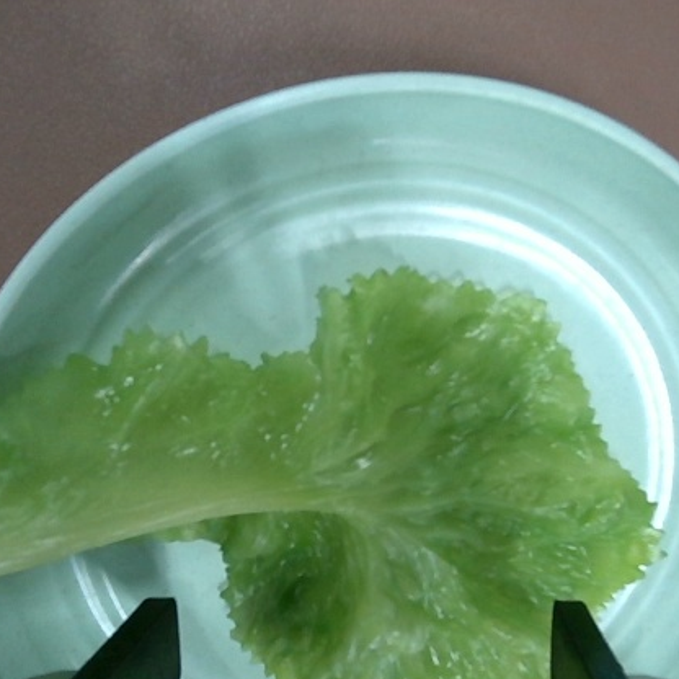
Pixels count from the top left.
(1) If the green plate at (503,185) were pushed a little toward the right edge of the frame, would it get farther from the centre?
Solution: Yes.
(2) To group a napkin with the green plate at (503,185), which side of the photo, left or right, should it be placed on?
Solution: Right.
